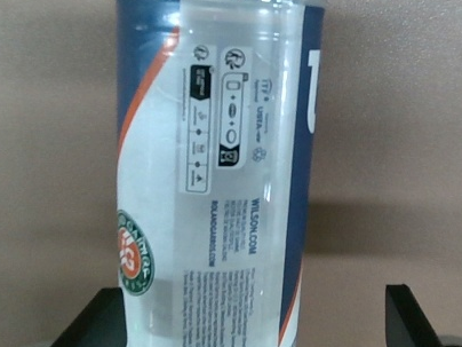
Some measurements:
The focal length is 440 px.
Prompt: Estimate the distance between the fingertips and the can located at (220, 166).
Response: Distance is 0.058 metres.

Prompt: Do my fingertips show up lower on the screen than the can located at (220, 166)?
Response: Yes.

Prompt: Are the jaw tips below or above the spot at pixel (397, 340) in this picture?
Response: The jaw tips appear above the spot at pixel (397, 340) in the picture.

